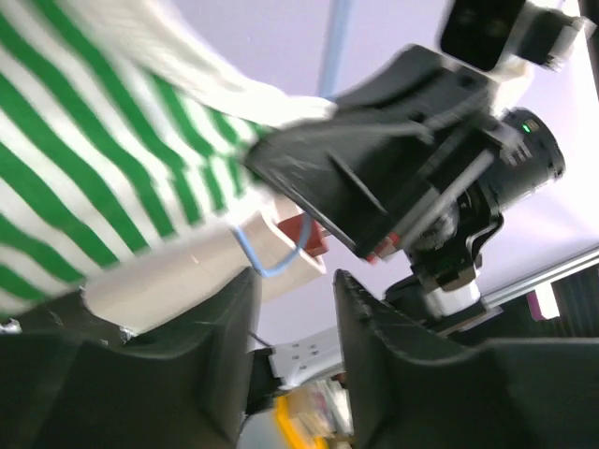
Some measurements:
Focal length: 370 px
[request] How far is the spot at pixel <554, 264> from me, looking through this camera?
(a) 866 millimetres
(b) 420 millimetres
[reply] (a) 866 millimetres
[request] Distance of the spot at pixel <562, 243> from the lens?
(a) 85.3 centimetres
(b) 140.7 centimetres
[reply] (a) 85.3 centimetres
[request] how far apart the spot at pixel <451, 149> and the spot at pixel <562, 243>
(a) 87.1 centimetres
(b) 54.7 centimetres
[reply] (a) 87.1 centimetres
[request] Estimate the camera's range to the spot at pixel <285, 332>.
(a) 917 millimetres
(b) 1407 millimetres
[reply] (a) 917 millimetres
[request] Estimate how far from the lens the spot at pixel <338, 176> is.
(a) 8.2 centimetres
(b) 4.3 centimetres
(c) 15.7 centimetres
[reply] (c) 15.7 centimetres
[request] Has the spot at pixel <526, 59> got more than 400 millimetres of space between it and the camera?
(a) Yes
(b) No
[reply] (b) No
